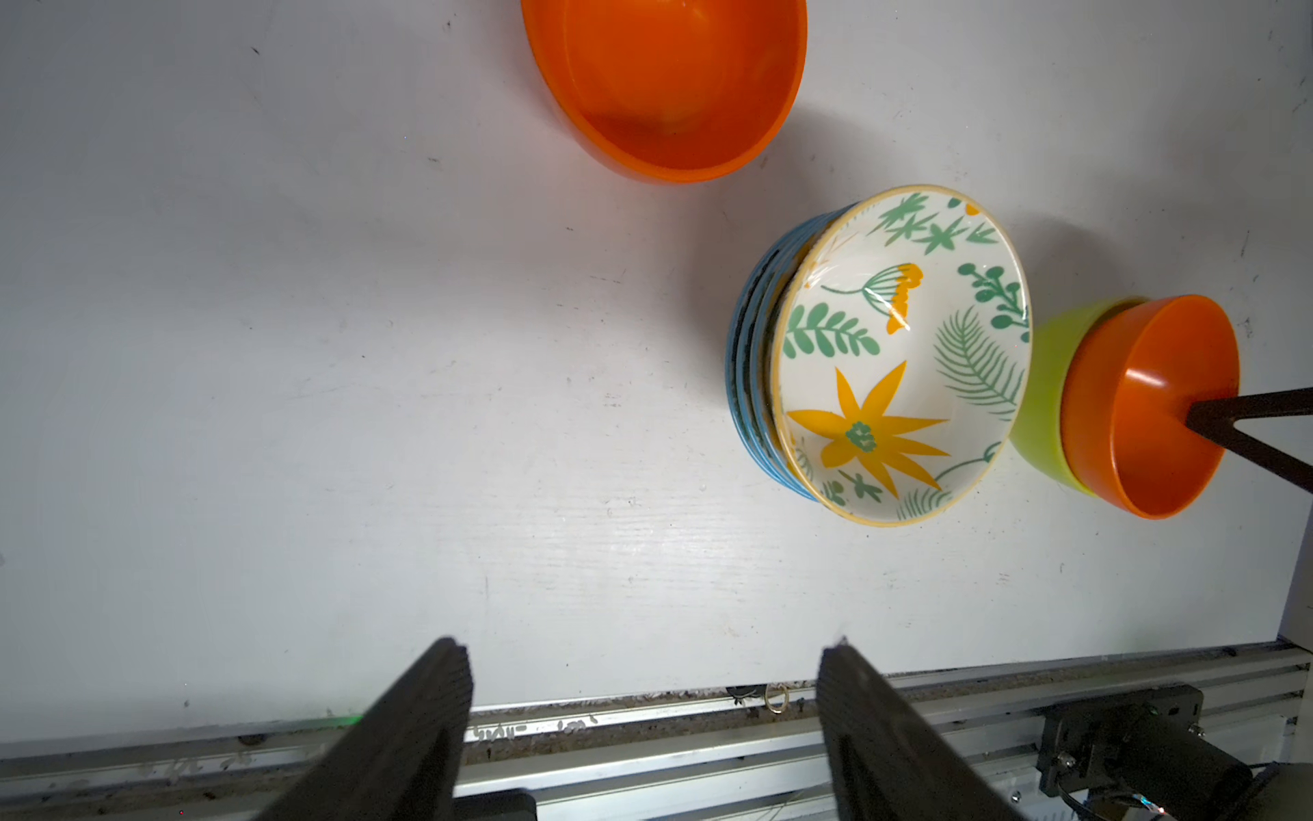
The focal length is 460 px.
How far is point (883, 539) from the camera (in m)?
0.302
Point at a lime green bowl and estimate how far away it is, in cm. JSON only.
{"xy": [1037, 432], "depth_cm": 26.9}
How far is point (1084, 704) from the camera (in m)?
0.379
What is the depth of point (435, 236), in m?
0.205
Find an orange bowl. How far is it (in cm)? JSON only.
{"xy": [672, 78], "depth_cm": 21.4}
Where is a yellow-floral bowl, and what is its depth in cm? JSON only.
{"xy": [900, 346], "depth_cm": 22.2}
